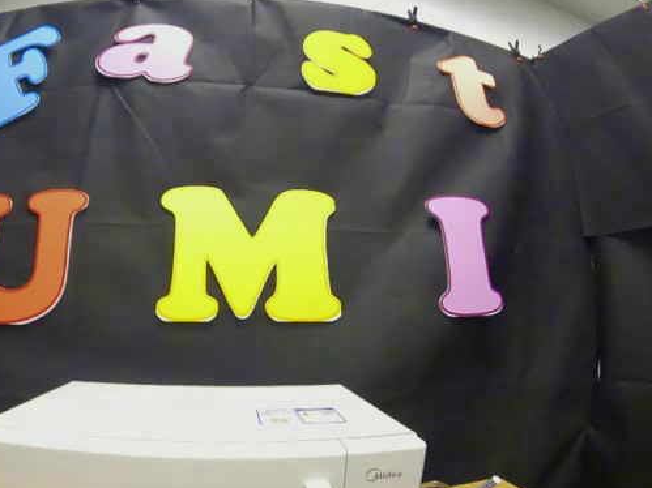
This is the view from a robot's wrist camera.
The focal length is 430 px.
Query: What's the distance from my viewpoint to the point at (250,366)? Tell me briefly.
Result: Its depth is about 0.700 metres.
Query: I'd like to know how much farther the point at (533,223) is than the point at (435,456) from where the camera is. Tell me briefly.
Result: By about 0.208 metres.
Query: Do you think the point at (92,454) or the point at (546,461) is closer to the camera? Tell me briefly.
Result: The point at (92,454) is closer.
Query: Tell me the distance from the viewpoint to the point at (521,283). Tell me briefly.
Result: It's 0.860 metres away.
Query: How far off is the point at (373,228) from whoever took this picture? Tell me briefly.
Result: 0.824 metres from the camera.
Query: What distance separates the point at (373,228) from the point at (92,454)? Tell me briefly.
Result: I get 0.683 metres.
Query: What is the true 3D distance from the point at (250,366) to the point at (435,456)? Tell me briefly.
Result: ~0.430 metres
Query: Find the real distance, not the image one, between the point at (533,223) and the point at (521,283). Tell me briefly.
Result: Around 0.178 metres, point to point.
